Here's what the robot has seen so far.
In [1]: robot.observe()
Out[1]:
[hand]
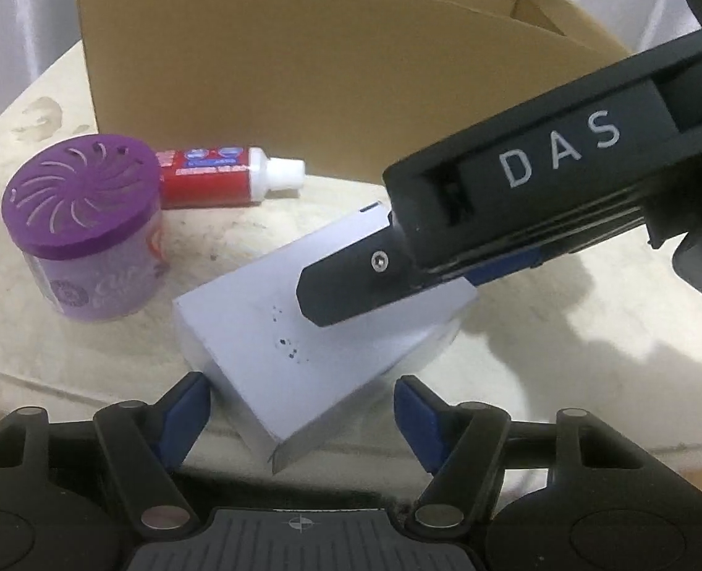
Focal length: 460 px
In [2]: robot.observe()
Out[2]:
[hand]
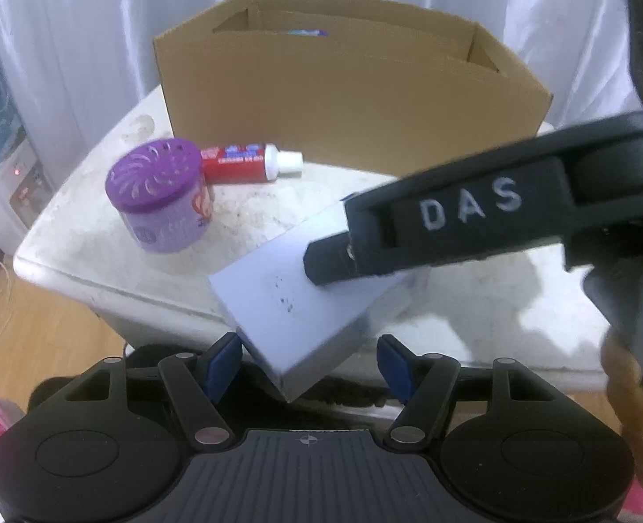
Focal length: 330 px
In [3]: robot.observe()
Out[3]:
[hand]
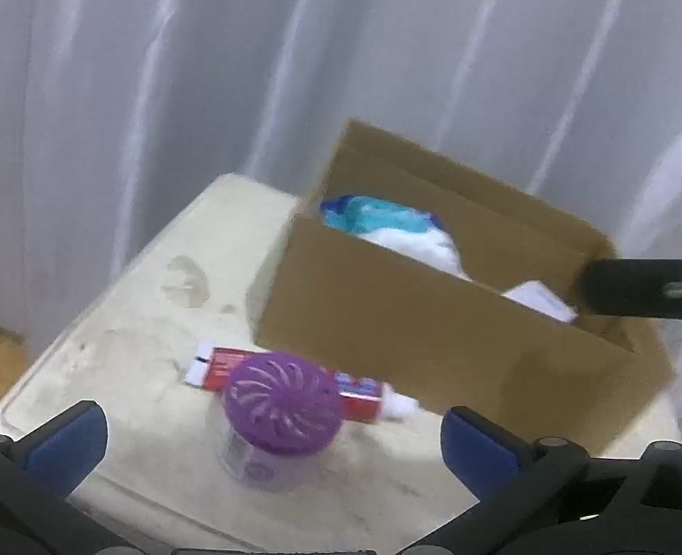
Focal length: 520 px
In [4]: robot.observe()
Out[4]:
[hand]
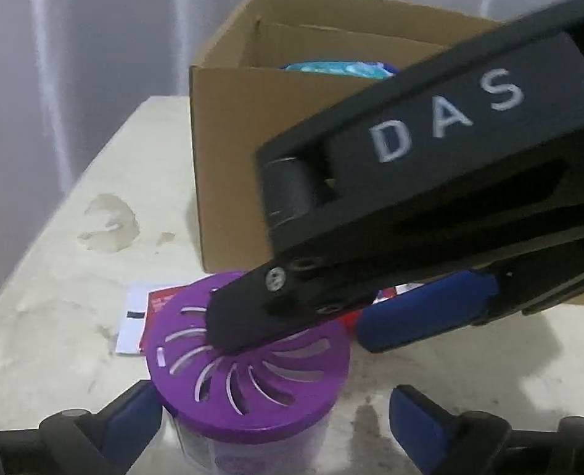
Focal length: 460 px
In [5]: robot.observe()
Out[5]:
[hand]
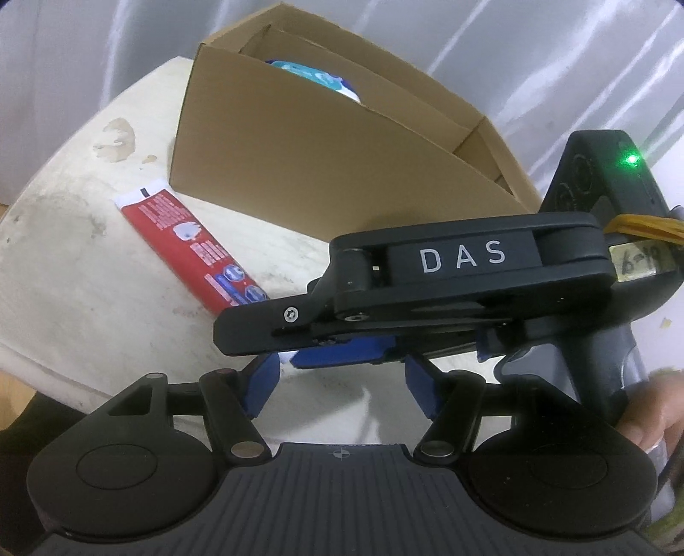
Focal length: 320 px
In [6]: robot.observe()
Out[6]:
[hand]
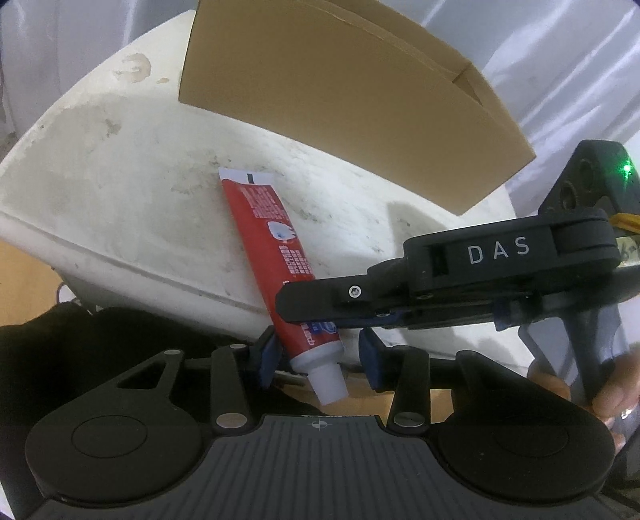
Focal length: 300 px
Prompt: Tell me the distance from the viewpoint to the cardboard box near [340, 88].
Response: Approx. 7.3 inches.

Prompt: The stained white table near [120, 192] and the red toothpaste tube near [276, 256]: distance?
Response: Approx. 4.2 inches.

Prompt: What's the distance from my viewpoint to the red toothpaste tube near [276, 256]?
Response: Approx. 5.9 inches.

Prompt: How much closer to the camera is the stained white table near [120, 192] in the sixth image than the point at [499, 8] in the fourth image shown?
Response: 9.9 inches.

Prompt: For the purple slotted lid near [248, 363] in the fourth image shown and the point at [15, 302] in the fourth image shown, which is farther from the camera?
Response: The point at [15, 302] in the fourth image shown.

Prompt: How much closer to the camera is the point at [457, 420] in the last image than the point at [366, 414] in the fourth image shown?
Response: 4.2 inches.

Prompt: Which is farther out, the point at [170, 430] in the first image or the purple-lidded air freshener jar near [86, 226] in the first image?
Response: The purple-lidded air freshener jar near [86, 226] in the first image.

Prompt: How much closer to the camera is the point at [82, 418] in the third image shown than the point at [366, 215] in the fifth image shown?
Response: 4.7 inches.

